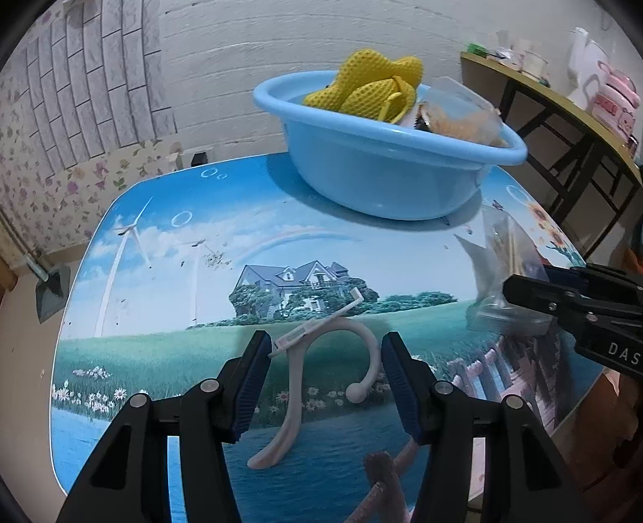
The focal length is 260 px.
- Which one is more distant from the lens: the light blue basin at (377,180) or the white plastic hook at (295,377)?
- The light blue basin.
- For this image, determine the depth of the surface at (307,303).
- Approx. 15.8 cm.
- How far is the surface at (260,255) from me, looking through this camera?
- Approx. 18.2 cm.
- Distance of the picture-printed table at (166,259) from the lens?
- Approx. 17.7 cm.
- What's the distance from my viewpoint to the surface at (438,157)?
- Approx. 13.1 cm.
